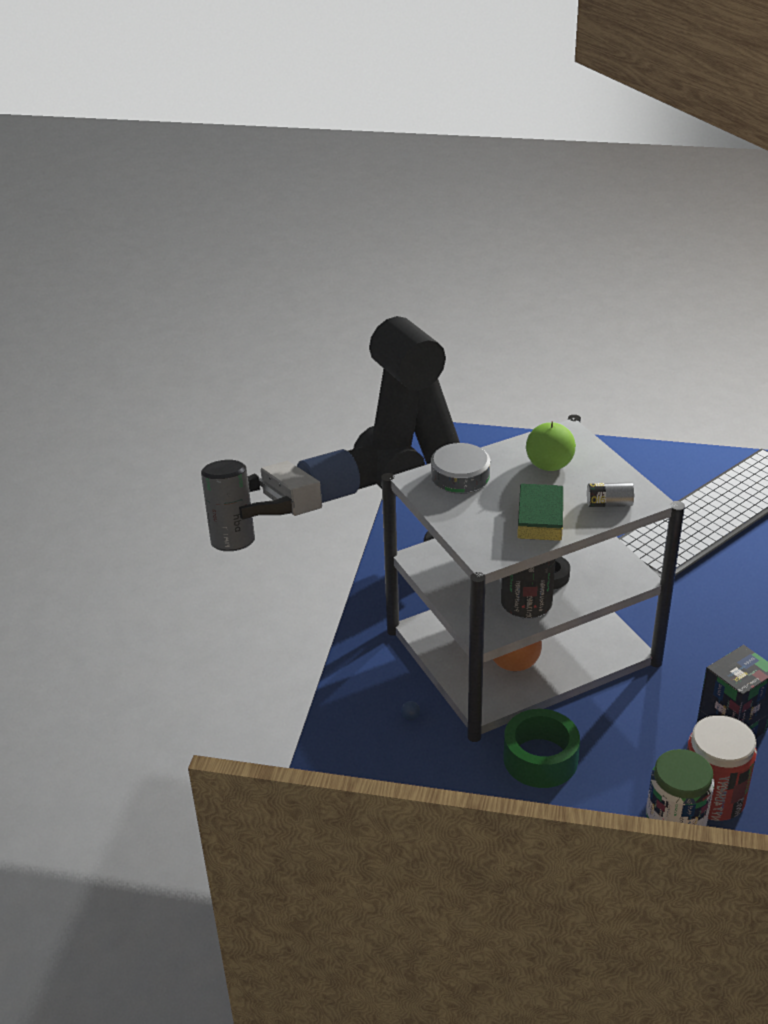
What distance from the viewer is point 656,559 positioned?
212.0 cm

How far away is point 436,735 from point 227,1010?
37.86 inches

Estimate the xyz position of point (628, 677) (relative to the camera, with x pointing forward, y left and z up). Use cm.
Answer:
(191.9, -37.1, -25.1)

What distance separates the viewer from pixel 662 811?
1.61m

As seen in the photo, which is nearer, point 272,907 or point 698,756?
point 272,907

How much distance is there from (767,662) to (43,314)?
3625 millimetres

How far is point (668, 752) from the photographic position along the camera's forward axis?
1.63 m

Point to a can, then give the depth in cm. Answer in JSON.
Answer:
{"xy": [460, 468], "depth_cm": 178.6}

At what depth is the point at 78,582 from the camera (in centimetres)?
349.0

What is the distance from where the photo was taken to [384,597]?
6.834 ft

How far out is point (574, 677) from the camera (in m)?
1.90

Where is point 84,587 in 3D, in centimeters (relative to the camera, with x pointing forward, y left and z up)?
(347.3, 82.3, -20.8)

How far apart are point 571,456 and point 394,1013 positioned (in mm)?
786

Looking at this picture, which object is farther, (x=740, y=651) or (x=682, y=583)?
(x=682, y=583)

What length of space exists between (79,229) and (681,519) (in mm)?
4155

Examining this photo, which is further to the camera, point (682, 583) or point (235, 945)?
point (682, 583)

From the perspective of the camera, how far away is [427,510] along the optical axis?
1.77 m

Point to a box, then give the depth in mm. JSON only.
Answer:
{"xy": [737, 689], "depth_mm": 1724}

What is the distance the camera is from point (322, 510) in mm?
3724
